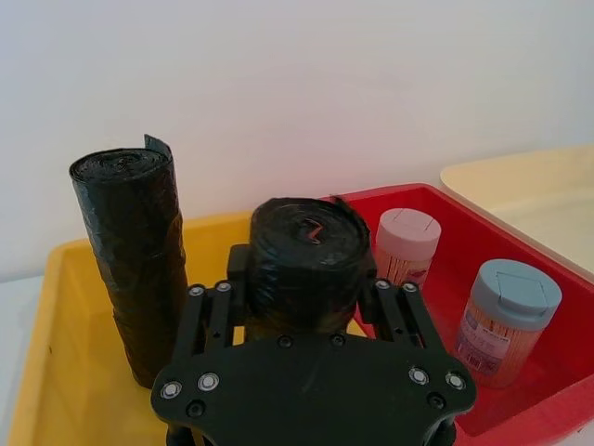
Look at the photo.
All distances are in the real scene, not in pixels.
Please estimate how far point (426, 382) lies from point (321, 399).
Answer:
around 3.0 centimetres
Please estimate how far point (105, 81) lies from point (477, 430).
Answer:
around 38.4 centimetres
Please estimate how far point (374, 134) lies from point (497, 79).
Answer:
around 19.2 centimetres
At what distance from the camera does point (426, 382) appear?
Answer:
around 10.2 centimetres
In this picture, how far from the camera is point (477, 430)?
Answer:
around 23.3 centimetres
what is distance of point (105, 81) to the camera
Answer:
around 30.7 centimetres
